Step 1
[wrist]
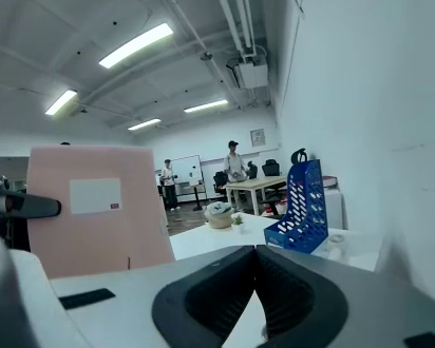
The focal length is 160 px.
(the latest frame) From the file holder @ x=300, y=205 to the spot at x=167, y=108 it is 5.65m.
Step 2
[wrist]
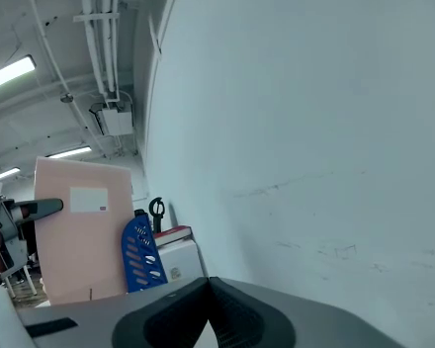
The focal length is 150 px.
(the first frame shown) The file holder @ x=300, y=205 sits 0.55m from the camera.
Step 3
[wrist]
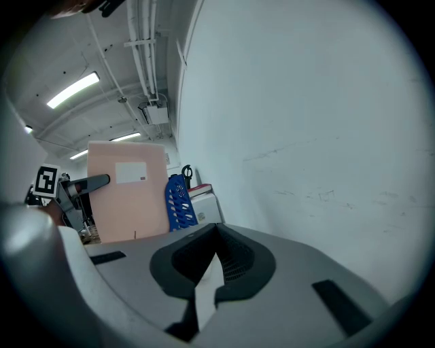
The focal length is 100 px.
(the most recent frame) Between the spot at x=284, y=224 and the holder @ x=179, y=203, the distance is 0.37m.
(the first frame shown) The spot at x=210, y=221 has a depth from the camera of 0.96m.
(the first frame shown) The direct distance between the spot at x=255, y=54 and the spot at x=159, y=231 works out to 2.80m.
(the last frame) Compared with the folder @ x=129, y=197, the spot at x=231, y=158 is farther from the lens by 0.25m.
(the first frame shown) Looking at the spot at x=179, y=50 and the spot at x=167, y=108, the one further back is the spot at x=167, y=108.
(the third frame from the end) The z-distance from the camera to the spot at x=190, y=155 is 5.93m.
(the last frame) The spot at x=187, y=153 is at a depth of 1.90m.
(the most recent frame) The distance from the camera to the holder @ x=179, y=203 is 0.36m.
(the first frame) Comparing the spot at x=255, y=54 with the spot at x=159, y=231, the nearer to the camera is the spot at x=159, y=231.
